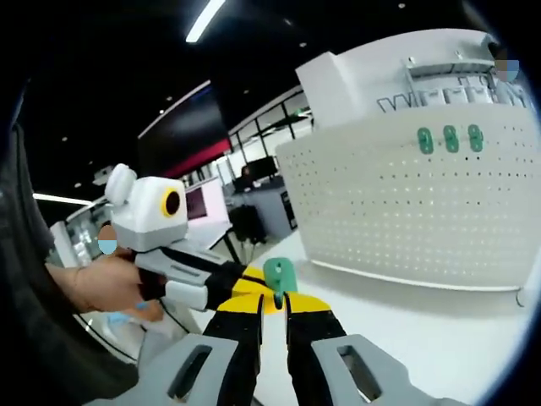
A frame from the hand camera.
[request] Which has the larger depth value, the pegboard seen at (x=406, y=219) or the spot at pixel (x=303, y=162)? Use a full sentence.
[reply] Between the pegboard seen at (x=406, y=219) and the spot at pixel (x=303, y=162), the more distant from the lens is the spot at pixel (x=303, y=162).
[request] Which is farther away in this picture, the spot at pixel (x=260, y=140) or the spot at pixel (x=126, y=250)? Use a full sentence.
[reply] As for the spot at pixel (x=260, y=140) and the spot at pixel (x=126, y=250), the farther away is the spot at pixel (x=260, y=140).
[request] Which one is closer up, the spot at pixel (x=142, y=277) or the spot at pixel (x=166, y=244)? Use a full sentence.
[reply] In the comparison between the spot at pixel (x=142, y=277) and the spot at pixel (x=166, y=244), the closer to the camera is the spot at pixel (x=142, y=277).
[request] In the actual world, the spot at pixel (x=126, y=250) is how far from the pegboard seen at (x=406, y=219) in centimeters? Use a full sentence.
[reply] The distance separating the spot at pixel (x=126, y=250) and the pegboard seen at (x=406, y=219) is roughly 42.0 centimeters.
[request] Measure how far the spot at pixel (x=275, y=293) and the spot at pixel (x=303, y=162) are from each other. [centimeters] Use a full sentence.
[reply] A string stretched from the spot at pixel (x=275, y=293) to the spot at pixel (x=303, y=162) would measure 34.5 centimeters.
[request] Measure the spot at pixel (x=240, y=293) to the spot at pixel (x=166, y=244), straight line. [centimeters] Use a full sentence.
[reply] Measured point to point, the spot at pixel (x=240, y=293) and the spot at pixel (x=166, y=244) are 8.6 centimeters apart.
